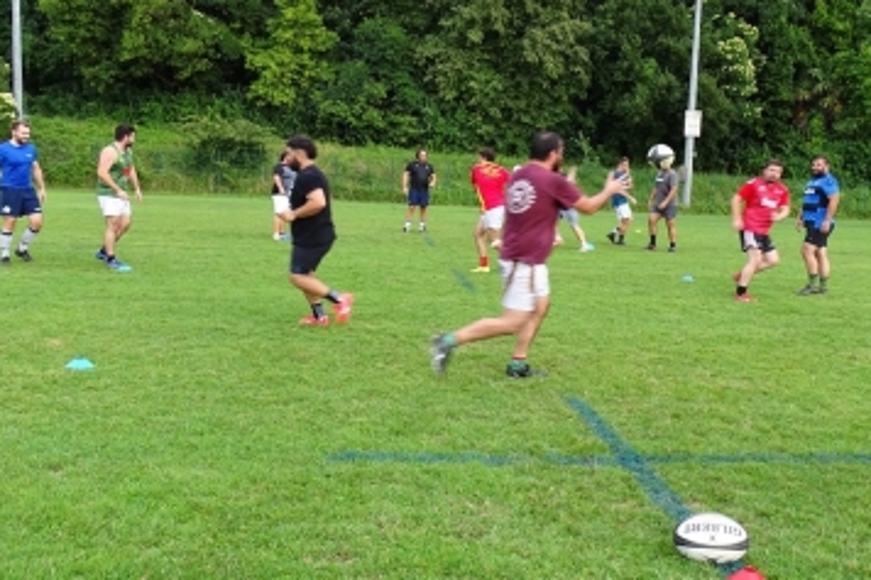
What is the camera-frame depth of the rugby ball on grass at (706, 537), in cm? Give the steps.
Edge pixels: (673, 533), (749, 542)
Physical span across the line of sight: about 32.6 cm
Span in pixels = sqrt((749 - 673)^2 + (542 - 533)^2) = 77 px
Focal length: about 890 px
Depth = focal length * physical span / span in pixels = 890 * 32.6 / 77 = 376.8 cm
